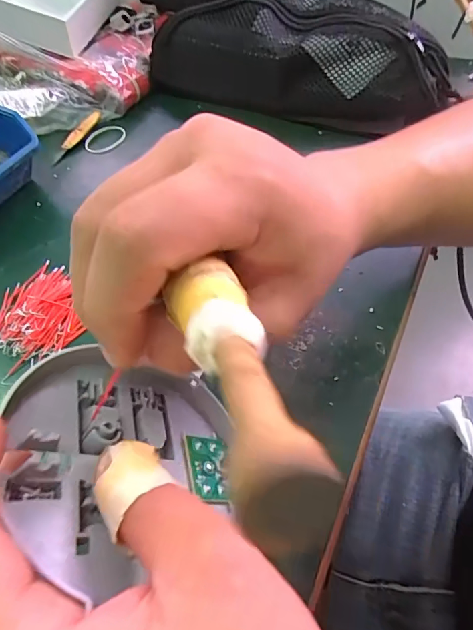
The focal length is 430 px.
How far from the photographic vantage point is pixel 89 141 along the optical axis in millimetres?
427

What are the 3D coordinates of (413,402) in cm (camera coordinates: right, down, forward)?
(48.5, 24.1, 118.3)

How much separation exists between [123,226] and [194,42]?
384 mm

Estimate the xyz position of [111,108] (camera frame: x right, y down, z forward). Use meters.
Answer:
(-0.128, -0.212, 0.441)

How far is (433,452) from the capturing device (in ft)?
1.257

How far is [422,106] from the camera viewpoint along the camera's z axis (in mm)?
386

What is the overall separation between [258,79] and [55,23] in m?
0.212

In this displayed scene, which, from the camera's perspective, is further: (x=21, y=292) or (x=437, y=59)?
(x=437, y=59)

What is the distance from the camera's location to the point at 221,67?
41.5 centimetres

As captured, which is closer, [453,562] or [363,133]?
[453,562]

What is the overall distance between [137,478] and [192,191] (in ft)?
0.307

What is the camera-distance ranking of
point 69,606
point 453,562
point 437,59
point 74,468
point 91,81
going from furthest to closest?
1. point 91,81
2. point 437,59
3. point 453,562
4. point 74,468
5. point 69,606

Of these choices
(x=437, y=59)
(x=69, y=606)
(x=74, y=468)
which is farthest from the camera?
(x=437, y=59)

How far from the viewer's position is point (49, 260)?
0.340 metres

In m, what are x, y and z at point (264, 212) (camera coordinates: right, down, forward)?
(0.008, -0.030, 0.127)

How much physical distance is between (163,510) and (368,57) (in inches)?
15.93

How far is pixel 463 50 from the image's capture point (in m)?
0.442

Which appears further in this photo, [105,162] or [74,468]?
[105,162]

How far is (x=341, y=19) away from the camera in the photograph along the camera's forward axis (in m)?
0.382

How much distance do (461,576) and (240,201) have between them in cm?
30.9

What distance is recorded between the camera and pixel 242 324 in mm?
99

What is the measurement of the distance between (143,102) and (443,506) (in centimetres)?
46.8

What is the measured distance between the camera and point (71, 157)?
416mm
